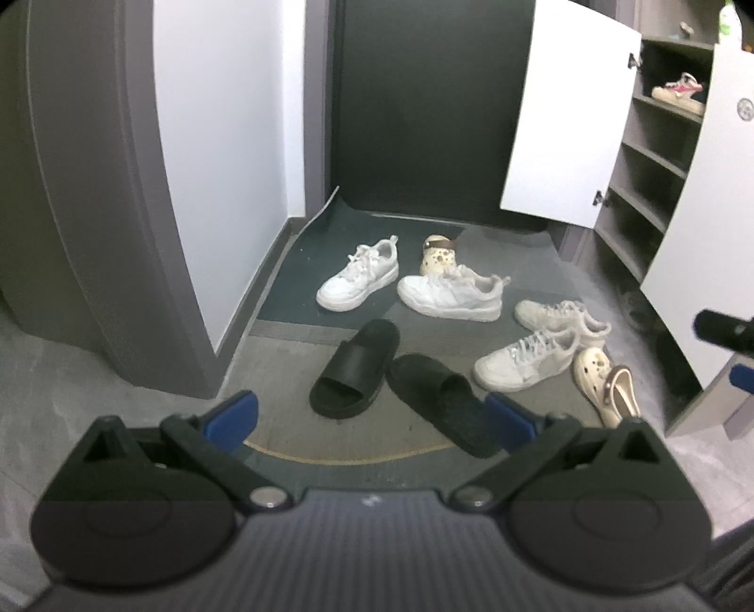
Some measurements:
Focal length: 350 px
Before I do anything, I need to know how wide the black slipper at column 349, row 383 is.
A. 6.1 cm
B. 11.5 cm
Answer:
B
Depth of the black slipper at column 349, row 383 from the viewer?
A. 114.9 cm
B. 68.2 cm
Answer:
B
